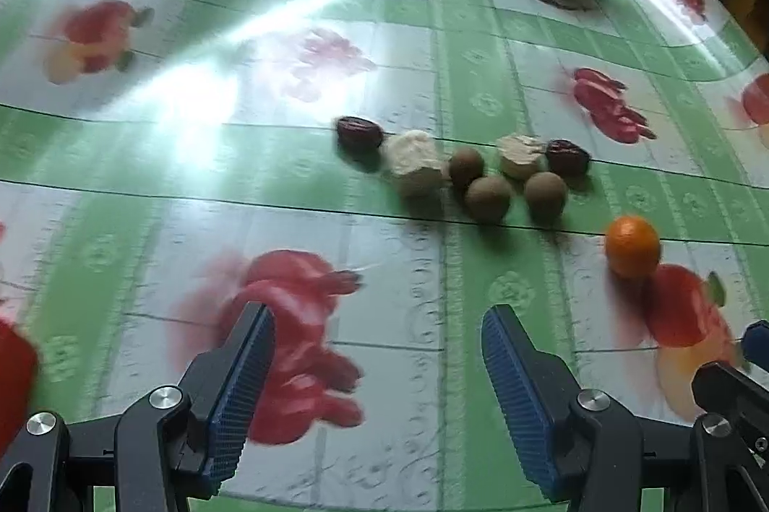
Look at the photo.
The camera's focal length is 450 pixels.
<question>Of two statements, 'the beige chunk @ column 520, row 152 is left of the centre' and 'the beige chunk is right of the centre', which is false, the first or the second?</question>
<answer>the first</answer>
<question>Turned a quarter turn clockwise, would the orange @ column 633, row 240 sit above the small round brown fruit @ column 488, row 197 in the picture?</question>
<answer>no</answer>
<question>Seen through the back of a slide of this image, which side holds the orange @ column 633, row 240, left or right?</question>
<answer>left</answer>
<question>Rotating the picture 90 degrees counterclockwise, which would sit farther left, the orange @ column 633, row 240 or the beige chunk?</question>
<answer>the beige chunk</answer>
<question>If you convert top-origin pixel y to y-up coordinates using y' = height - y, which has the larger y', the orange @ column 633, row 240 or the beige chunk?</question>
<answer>the beige chunk</answer>
